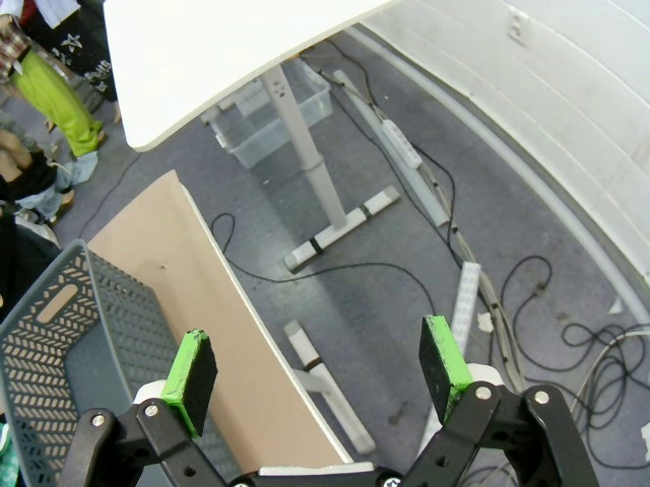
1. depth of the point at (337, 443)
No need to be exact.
32 cm
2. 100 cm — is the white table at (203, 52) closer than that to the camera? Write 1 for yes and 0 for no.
1
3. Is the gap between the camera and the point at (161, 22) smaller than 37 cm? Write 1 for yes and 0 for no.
0
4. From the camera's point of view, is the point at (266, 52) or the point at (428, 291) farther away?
The point at (428, 291)
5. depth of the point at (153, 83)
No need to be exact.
62 cm
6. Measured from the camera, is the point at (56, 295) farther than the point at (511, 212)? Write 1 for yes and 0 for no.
0
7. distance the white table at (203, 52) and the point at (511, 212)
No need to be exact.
115 cm
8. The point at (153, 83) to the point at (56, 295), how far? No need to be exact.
46 cm
